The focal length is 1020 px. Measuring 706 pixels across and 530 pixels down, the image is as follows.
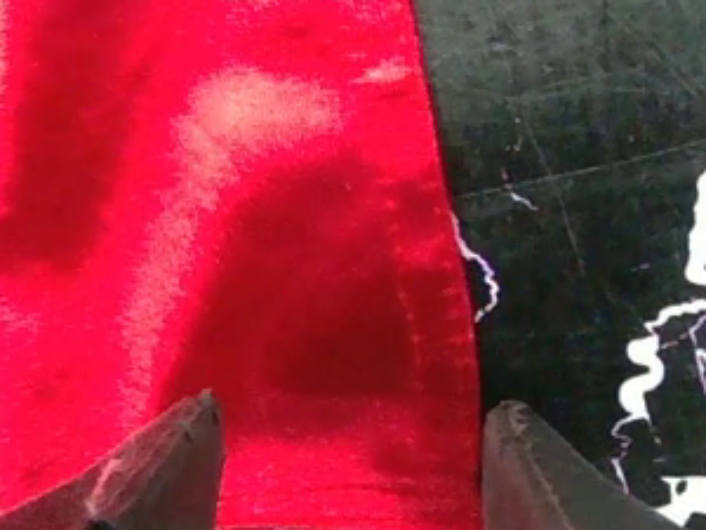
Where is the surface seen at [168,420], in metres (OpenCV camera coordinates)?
(-0.024, 0.021, 0.136)

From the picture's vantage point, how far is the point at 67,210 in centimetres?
15.4

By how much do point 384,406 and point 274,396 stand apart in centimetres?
1.8

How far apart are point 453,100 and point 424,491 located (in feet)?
0.211

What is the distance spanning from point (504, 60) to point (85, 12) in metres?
0.056

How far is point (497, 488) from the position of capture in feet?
0.440

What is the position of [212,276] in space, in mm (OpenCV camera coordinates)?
(-20, 2, 152)

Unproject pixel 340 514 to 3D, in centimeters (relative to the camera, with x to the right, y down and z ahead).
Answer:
(-0.2, 4.1, 16.7)

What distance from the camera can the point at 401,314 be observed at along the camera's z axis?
14.7 cm

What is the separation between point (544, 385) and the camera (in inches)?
5.75

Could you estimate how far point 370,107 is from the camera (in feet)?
0.438

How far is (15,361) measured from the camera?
0.555 feet

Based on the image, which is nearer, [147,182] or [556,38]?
[556,38]

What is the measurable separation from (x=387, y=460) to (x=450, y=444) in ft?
0.036

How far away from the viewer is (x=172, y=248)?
0.151m

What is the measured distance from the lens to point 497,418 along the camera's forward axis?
0.138 metres

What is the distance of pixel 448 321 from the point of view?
0.145 meters

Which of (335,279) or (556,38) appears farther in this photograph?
(335,279)

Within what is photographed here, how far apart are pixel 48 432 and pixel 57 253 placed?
1.40 inches

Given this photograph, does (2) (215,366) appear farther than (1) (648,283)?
Yes

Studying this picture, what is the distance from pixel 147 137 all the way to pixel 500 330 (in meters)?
0.056
